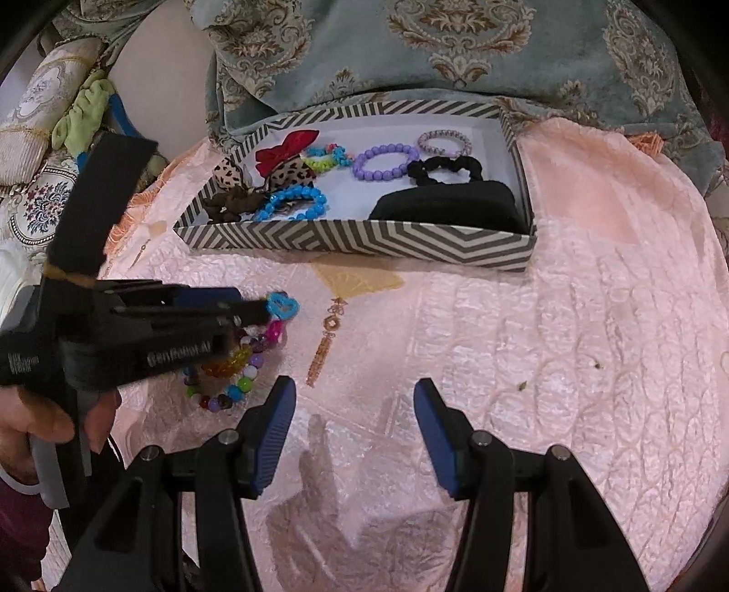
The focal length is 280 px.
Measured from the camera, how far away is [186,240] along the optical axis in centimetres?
25.8

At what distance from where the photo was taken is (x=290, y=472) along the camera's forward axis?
0.427 feet

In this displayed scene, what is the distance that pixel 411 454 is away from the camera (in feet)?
0.40

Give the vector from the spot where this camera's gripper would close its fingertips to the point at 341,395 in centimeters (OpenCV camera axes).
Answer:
(-0.7, 1.0, 2.0)

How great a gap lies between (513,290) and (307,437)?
151mm

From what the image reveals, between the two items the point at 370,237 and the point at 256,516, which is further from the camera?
the point at 370,237

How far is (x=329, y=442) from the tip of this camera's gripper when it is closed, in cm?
3.6

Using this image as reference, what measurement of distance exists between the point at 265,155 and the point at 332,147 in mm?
90

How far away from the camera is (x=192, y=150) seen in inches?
19.60

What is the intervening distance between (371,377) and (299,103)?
0.43 m

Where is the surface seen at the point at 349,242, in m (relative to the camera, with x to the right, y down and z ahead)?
(-0.002, -0.047, 0.188)

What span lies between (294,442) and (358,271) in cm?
11.9

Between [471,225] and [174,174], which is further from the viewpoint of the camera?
[174,174]

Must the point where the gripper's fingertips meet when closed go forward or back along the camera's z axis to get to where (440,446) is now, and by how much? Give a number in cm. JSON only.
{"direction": "back", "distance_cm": 5.0}

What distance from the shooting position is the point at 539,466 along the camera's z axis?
61 millimetres

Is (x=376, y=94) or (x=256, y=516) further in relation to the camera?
(x=376, y=94)

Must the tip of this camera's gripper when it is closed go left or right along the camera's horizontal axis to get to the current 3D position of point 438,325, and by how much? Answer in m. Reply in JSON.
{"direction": "right", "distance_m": 0.049}

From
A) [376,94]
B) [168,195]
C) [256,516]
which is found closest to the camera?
[256,516]

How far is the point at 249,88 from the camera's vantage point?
0.32 metres

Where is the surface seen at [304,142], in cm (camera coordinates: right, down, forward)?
(-5.8, -20.2, 28.7)

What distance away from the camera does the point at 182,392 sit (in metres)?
0.18

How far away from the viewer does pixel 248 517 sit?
0.12m

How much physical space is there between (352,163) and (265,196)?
0.317ft

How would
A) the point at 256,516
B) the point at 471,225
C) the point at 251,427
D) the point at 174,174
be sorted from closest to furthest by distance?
the point at 251,427 → the point at 256,516 → the point at 471,225 → the point at 174,174

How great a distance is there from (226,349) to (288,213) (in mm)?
171

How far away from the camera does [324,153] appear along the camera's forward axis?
29.1 cm

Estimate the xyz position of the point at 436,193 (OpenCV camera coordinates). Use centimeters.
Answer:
(5.6, -7.9, 16.9)
